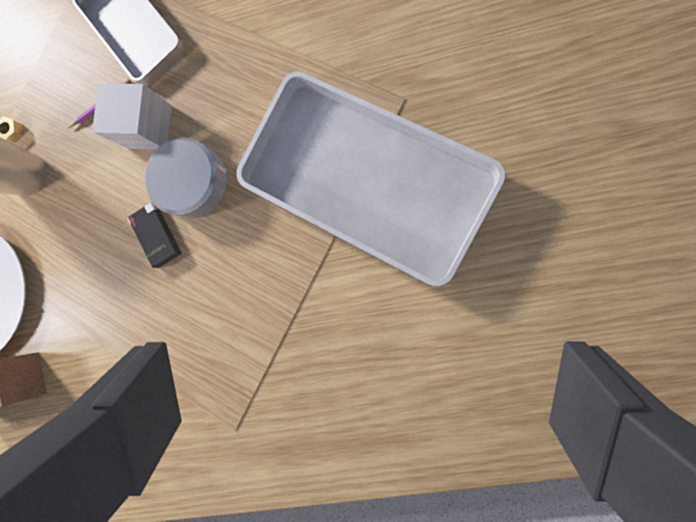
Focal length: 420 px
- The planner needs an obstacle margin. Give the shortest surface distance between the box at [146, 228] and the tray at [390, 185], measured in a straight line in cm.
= 10.7
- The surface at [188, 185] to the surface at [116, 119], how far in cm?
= 10.4
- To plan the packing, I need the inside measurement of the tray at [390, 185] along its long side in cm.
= 24.0
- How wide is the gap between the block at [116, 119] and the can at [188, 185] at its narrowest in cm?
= 1.2
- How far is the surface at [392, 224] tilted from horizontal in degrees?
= 0
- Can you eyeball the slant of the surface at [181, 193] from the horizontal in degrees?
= 0
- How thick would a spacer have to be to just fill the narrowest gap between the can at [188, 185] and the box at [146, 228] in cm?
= 1.0
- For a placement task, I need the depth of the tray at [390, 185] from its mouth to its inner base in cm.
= 2.5
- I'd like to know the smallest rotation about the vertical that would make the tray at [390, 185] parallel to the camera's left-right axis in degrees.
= 28
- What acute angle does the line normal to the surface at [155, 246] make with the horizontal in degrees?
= 90
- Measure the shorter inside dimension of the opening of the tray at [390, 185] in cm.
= 12.5
